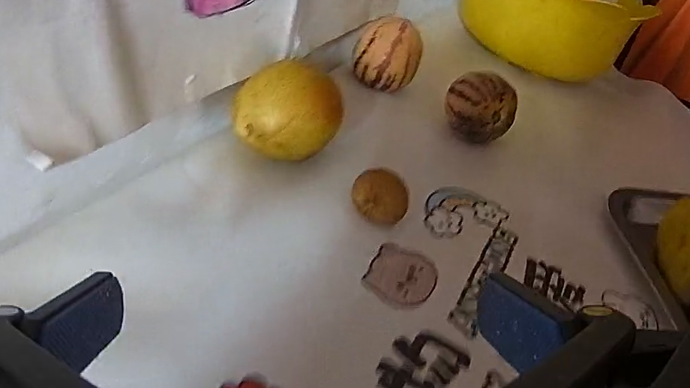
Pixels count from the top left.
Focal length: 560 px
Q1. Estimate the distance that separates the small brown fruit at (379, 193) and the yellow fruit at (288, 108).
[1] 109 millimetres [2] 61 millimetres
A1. [2]

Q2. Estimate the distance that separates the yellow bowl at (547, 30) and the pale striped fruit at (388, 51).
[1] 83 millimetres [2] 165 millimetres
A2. [2]

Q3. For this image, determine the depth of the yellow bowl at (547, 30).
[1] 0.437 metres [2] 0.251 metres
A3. [1]

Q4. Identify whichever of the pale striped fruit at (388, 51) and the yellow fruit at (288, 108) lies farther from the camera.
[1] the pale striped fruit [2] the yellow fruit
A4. [1]

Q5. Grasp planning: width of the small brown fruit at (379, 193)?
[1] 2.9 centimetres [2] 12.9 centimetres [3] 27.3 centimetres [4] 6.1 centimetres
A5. [1]

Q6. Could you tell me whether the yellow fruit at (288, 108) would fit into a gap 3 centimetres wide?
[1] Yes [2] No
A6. [2]

